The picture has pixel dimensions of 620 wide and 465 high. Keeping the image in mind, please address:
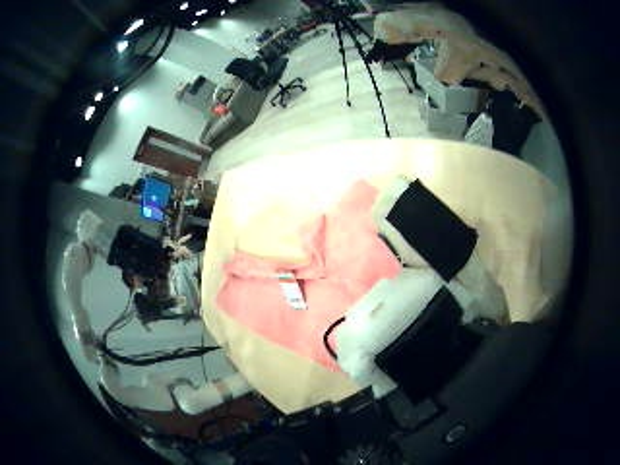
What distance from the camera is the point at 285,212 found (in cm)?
33.8

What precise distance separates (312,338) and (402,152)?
367mm

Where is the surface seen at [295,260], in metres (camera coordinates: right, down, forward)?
(-0.021, 0.066, 0.297)

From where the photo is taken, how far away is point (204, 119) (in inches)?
115.59

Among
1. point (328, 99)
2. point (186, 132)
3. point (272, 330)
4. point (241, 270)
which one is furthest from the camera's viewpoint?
point (186, 132)

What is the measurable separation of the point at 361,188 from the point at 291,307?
25.6 cm

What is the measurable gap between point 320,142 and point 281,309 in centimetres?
145.3

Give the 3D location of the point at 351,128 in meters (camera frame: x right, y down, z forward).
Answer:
(0.415, -0.898, 1.123)

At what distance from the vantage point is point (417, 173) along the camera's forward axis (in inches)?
7.40

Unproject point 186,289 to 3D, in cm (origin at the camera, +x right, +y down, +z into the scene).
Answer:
(-110.6, 57.1, 105.8)

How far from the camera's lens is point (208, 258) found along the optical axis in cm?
58.4

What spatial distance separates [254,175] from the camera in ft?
1.475

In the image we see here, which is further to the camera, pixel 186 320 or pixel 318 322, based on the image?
pixel 186 320

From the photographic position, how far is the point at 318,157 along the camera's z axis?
0.308 metres

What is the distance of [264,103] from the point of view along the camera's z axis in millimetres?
2292

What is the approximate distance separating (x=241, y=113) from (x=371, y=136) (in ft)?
7.660

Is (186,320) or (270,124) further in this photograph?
(270,124)

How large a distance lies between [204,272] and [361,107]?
1776 mm

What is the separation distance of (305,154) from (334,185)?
12.7cm

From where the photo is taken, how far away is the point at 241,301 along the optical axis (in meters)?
0.360

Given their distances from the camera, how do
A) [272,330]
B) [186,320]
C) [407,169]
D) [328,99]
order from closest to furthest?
1. [407,169]
2. [272,330]
3. [186,320]
4. [328,99]

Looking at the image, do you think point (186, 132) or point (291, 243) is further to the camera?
point (186, 132)

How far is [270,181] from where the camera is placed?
15.49 inches
